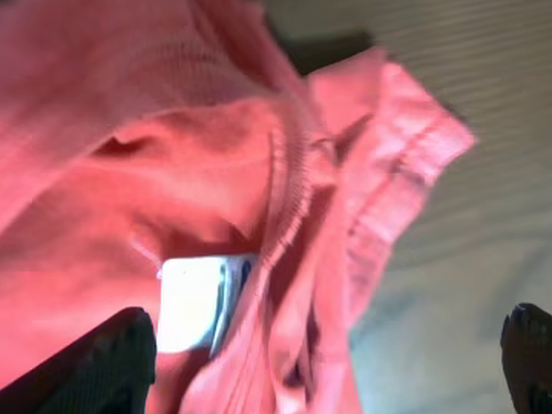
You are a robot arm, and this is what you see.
- How wide does the hand have to open to take the white tag at (x=201, y=282)? Tell me briefly.
- The real-world width of the white tag at (x=201, y=282) is close to 2.9 cm.
- i need the depth for the white tag at (x=201, y=282)
Tell me briefly.
- The camera sees the white tag at (x=201, y=282) at a depth of 19.5 cm.
